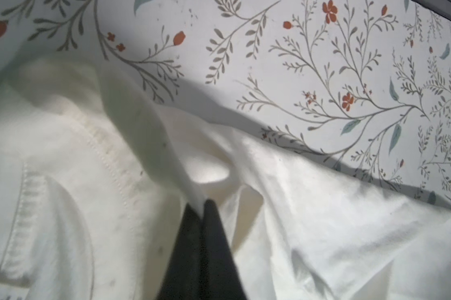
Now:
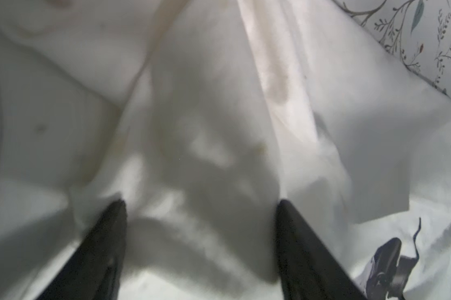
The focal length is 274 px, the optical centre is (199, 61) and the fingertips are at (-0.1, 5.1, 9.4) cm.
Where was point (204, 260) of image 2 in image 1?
out of view
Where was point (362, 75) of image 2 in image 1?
[339, 208]
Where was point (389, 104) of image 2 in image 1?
[367, 225]
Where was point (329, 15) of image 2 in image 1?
[306, 172]
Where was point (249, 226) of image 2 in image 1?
out of view
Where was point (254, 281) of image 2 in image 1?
out of view
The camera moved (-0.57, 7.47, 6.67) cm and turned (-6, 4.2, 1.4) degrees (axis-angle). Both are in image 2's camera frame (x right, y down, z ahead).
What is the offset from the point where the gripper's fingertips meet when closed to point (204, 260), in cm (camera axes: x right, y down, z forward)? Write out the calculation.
In image 1: out of view, so can't triangulate
Depth ~ 9.3 cm
Right of the camera ~ 0.2 cm
Down from the camera ~ 6.3 cm
From the fingertips = (right, down, depth) - fingertips = (0.2, 6.3, 9.3) - (-0.1, 5.1, 9.4) = (0.3, 1.2, -0.1) cm
Between the fingers? maybe
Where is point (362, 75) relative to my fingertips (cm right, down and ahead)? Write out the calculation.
In image 1: (339, 208)
Lens distortion: small, but non-square pixels can throw off triangulation
Depth ~ 17.5 cm
Right of the camera = (x - centre x) * depth / focal length = (362 - 199) * 17.5 / 274 = 10.4 cm
Down from the camera = (y - centre y) * depth / focal length = (75 - 61) * 17.5 / 274 = 0.9 cm
From the fingertips = (right, down, depth) - fingertips = (10.4, 0.9, 17.5) - (-0.1, 5.1, 9.4) = (10.5, -4.2, 8.1) cm
Between the fingers? no
